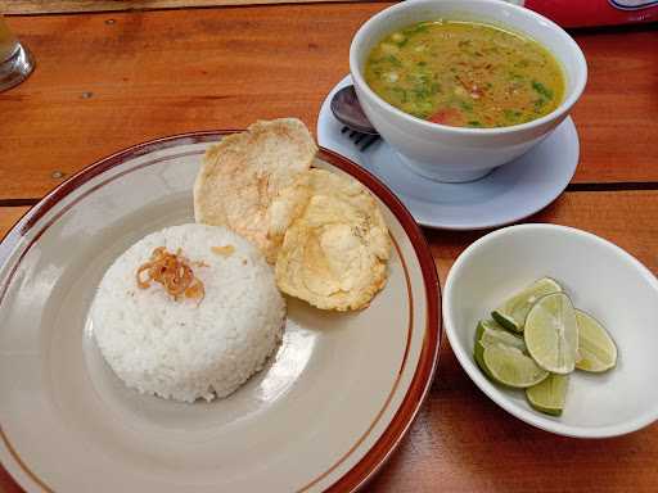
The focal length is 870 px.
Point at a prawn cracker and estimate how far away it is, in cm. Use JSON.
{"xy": [251, 176], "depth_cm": 50.8}
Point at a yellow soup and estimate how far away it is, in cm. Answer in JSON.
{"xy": [465, 75], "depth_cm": 53.5}
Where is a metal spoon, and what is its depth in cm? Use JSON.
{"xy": [351, 111], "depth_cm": 55.4}
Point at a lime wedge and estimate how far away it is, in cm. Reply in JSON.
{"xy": [553, 334], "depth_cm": 43.8}
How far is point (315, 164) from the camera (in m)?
0.52
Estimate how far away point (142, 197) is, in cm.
51.8
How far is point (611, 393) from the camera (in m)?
0.44
